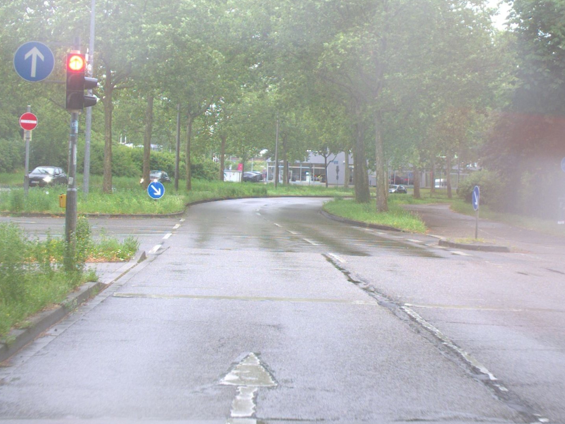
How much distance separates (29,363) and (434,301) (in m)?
7.92

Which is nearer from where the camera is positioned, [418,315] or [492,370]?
[492,370]

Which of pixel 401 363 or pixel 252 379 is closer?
pixel 252 379

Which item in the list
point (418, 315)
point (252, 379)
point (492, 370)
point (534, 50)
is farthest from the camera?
point (534, 50)

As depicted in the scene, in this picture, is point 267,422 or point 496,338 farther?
point 496,338

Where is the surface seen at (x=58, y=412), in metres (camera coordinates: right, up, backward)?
(-1.44, -1.27, -8.65)

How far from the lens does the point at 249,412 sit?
28.6 feet

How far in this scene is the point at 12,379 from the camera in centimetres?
877

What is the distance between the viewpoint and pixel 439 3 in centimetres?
4974

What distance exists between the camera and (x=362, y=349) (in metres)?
12.0

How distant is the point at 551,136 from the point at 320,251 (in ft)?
103

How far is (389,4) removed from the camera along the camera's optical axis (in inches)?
2166

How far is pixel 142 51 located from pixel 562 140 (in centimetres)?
1776

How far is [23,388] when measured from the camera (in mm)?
8992

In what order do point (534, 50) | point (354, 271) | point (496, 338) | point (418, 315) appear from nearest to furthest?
point (496, 338)
point (418, 315)
point (354, 271)
point (534, 50)

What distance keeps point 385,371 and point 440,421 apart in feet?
7.38

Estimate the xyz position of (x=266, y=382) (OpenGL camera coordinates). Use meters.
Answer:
(-0.12, -1.24, -9.93)

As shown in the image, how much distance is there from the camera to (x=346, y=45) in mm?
49712

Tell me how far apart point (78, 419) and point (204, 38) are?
49252 millimetres

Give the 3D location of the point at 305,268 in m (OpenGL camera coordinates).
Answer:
(0.39, -0.92, -22.22)

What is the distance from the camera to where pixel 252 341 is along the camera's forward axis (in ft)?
40.7

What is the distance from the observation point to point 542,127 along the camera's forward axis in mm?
58725

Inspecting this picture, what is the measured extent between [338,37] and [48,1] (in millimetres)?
11741
